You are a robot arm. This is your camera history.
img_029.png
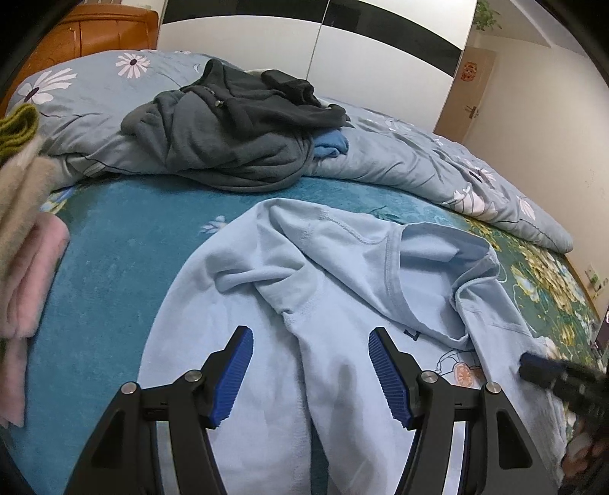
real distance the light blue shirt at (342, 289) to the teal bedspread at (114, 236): 24 cm
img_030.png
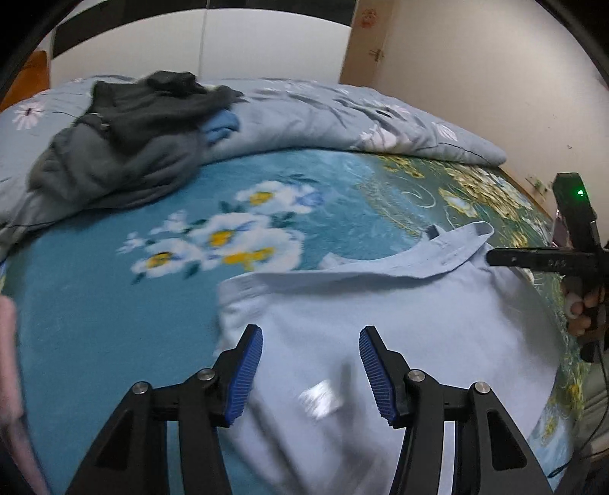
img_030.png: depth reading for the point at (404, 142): 40 cm
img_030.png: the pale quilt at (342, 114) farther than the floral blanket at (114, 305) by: 26 cm
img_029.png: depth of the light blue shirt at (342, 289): 19 cm
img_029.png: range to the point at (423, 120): 135 cm
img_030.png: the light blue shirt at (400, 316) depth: 17 cm
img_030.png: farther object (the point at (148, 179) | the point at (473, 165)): the point at (473, 165)
